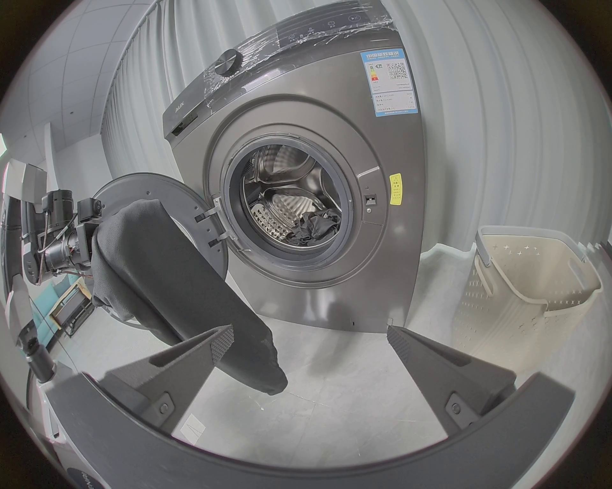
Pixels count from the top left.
what depth is the surface at (274,283) at
[a] 74.4 cm
[b] 51.2 cm

b

Which is the far one, the surface at (296,332) or the surface at (338,144)?
[a] the surface at (296,332)
[b] the surface at (338,144)

a

The surface at (410,131) to the surface at (274,283), how far?
[a] 50.6 cm
[b] 26.4 cm
[c] 186.2 cm
[d] 97.1 cm

a

